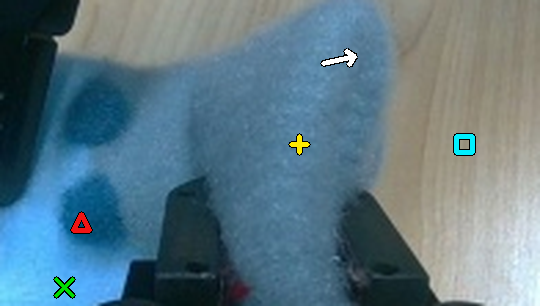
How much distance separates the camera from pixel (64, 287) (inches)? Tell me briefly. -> Looks like 3.7 inches.
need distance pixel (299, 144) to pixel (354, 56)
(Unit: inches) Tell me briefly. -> Somewhere around 0.6 inches.
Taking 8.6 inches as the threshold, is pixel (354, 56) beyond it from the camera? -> nope
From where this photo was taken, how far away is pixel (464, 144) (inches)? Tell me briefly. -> Pixel (464, 144) sits about 7.9 inches away.
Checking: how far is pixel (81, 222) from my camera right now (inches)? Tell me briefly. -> Roughly 3.8 inches.
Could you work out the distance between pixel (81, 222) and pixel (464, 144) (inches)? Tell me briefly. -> approx 5.6 inches
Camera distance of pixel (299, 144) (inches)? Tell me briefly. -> The depth is 3.4 inches.
